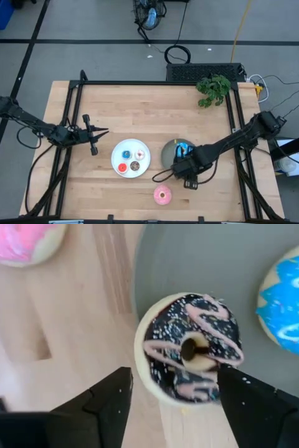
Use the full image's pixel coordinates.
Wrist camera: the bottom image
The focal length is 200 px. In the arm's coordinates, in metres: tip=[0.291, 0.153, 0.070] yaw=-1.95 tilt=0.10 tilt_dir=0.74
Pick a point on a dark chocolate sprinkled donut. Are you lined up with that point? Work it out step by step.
Dark chocolate sprinkled donut: pixel (189, 348)
Where the gripper would land: (174, 360)
Offset right in the image ≈ 0.010 m
Offset up in the image ≈ 0.003 m
Image right, in the arm's axes = (cos(yaw), sin(yaw)) = (cos(-1.95), sin(-1.95)) = (-0.370, -0.929)
Image up, in the arm's axes = (-sin(yaw), cos(yaw)) = (0.929, -0.370)
Move = offset right * image right + offset up * image up = 0.010 * (-0.370, -0.929) + 0.003 * (0.929, -0.370) = (-0.001, -0.010) m
Goal = tip + move = (0.291, 0.153) + (-0.001, -0.010) = (0.290, 0.143) m
Distance to move = sqrt((-0.001)^2 + (-0.010)^2) = 0.010 m
Lined up (within 0.02 m)? 0.010 < 0.02, so yes
